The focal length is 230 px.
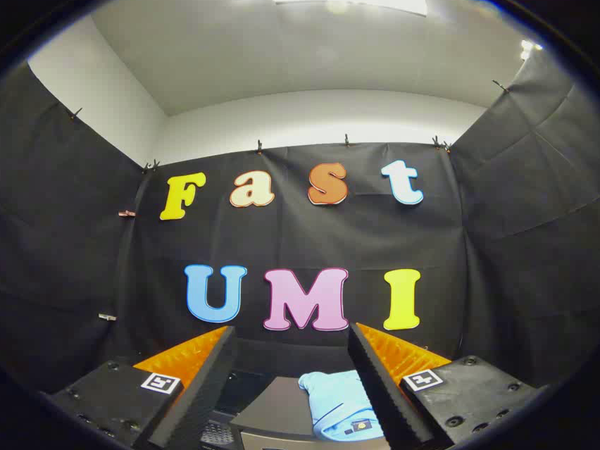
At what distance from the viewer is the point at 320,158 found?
3.994 ft

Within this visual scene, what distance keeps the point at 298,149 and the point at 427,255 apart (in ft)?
3.083

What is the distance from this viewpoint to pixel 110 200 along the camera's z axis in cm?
102.8

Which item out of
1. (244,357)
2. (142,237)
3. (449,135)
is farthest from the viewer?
(449,135)

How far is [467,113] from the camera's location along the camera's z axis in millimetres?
1704

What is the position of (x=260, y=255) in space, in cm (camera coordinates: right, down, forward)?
(-17.4, 15.9, 101.3)

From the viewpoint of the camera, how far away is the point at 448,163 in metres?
1.098

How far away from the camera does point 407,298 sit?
32.94 inches

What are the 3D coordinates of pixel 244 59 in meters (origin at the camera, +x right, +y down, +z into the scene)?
(-0.514, -1.813, 1.590)

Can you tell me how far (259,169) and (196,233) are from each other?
0.526 meters

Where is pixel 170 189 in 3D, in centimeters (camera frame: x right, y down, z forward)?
(-81.1, -26.3, 126.9)

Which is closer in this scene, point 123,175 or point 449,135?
point 123,175

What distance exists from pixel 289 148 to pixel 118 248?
48.48 inches

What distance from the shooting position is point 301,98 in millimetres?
1930

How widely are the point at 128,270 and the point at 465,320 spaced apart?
1.755 metres

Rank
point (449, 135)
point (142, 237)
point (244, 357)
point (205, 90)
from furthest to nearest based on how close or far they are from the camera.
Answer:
point (205, 90)
point (449, 135)
point (142, 237)
point (244, 357)

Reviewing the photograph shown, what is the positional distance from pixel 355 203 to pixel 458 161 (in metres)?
0.704

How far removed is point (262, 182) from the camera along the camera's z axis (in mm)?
1191

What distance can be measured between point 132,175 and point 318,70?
1954 millimetres

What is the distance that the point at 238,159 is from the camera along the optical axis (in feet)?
4.247

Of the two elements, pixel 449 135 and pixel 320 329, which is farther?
pixel 449 135

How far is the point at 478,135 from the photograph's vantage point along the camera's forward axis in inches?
34.41

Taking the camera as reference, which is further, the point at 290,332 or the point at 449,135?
the point at 449,135
